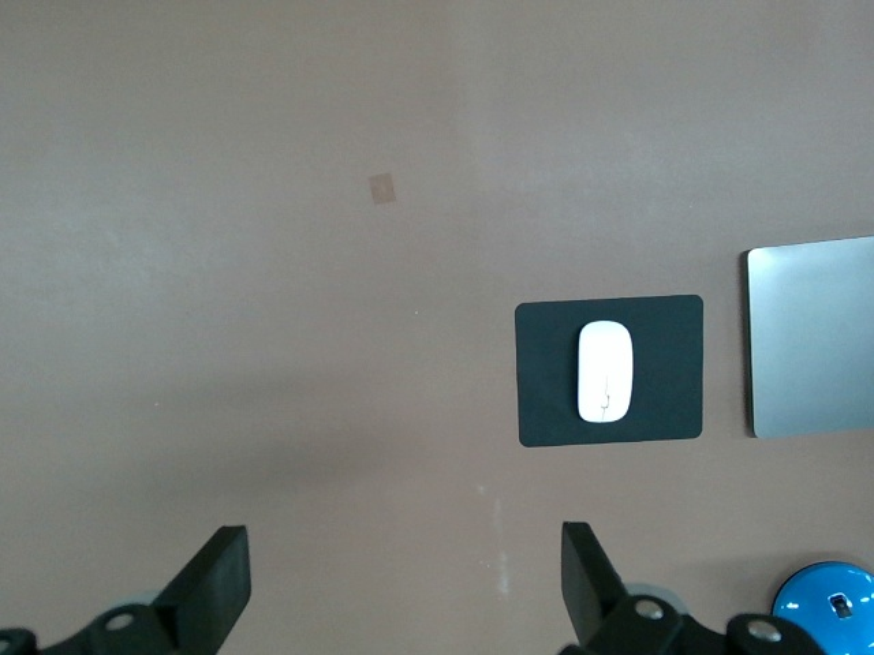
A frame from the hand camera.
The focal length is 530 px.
To bring the mouse into the middle of the view after focusing on the lamp, should I tell the operator to pan right or left?
left
If the image were spun half a turn in its own plane, would the mouse lie to the right or left of the lamp?
right
